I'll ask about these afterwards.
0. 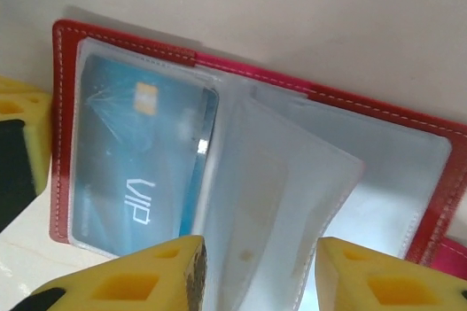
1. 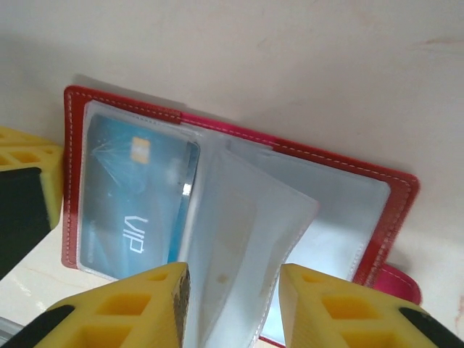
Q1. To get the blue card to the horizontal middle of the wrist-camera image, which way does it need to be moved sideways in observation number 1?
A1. Right

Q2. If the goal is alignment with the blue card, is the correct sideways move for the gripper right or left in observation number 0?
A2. Left

